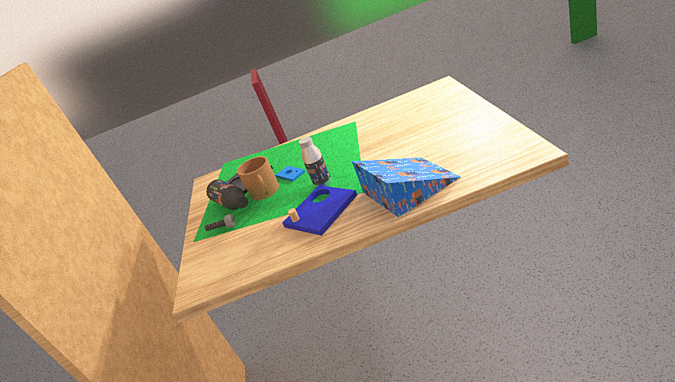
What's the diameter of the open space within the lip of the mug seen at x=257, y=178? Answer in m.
0.072 meters

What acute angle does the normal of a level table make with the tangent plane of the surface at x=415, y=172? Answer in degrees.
63 degrees

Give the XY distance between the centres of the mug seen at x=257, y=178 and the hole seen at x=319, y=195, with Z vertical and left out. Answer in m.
0.199 meters

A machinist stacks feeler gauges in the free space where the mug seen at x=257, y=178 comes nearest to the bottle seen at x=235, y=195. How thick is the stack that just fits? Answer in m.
0.009 meters

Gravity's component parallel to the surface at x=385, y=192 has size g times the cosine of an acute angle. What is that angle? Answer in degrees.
1 degree

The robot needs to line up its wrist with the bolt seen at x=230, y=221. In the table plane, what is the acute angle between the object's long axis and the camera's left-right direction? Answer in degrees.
1 degree

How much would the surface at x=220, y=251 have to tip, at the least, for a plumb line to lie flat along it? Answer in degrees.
90 degrees

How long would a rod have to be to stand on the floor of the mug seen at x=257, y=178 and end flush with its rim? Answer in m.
0.078 meters

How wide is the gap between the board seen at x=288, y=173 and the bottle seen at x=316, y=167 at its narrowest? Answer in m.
0.075 meters

